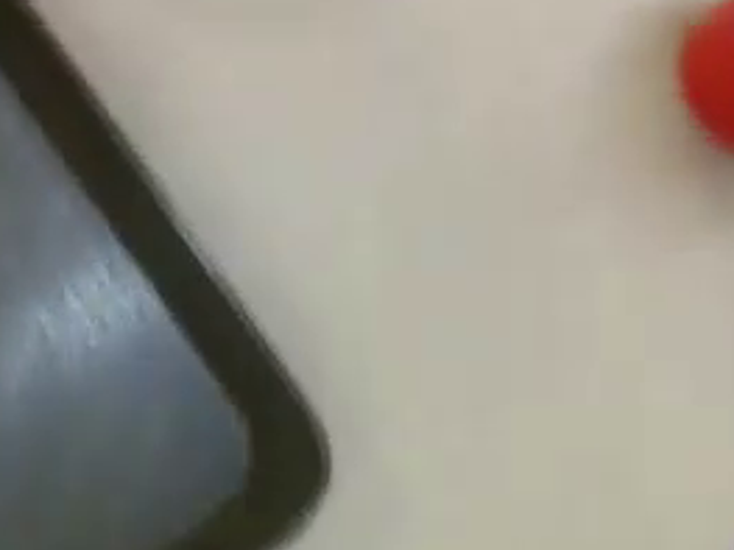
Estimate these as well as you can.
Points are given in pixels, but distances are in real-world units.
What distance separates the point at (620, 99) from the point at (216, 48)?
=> 16 centimetres
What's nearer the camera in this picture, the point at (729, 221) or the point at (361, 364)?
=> the point at (361, 364)
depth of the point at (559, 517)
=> 38 centimetres
